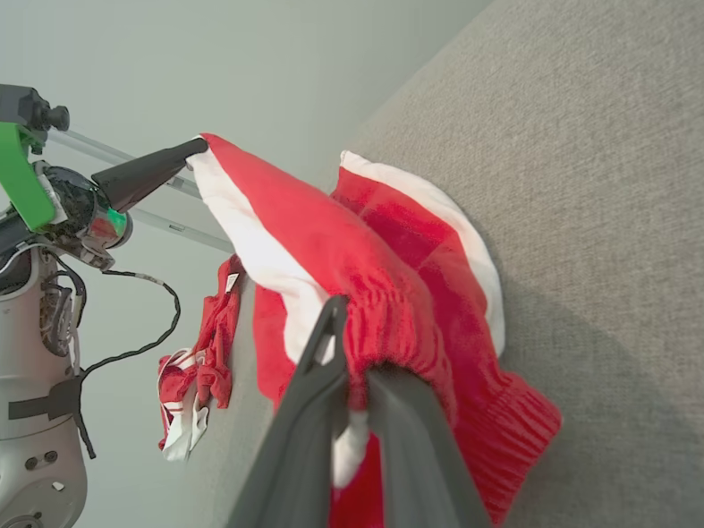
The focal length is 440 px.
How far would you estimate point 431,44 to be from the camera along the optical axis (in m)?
0.662

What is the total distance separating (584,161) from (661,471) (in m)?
0.088

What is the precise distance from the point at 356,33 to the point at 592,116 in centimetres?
61.1

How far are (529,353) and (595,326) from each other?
0.073ft

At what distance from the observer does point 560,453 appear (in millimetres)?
120

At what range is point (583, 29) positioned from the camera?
15.5cm

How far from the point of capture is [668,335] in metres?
0.104

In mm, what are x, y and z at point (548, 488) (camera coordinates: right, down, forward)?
(54, 62, 120)

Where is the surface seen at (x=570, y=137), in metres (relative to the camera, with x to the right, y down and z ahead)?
(0.071, -0.041, 0.145)

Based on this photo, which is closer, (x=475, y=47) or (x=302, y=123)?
(x=475, y=47)

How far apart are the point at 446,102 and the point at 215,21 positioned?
60.0 centimetres

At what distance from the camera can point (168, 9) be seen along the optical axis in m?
0.663

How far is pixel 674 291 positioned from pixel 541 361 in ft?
0.131

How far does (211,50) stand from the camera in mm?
725

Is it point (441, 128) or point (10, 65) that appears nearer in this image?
point (441, 128)

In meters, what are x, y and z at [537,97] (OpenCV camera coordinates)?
(0.068, -0.062, 0.164)

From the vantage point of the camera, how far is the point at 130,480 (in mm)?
882

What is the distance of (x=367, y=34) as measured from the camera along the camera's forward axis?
668mm

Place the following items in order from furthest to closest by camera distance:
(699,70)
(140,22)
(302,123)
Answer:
(302,123), (140,22), (699,70)

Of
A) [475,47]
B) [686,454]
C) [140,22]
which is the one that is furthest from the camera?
[140,22]

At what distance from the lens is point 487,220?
167mm

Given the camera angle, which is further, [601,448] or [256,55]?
[256,55]

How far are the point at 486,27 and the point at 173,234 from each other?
3.150 feet
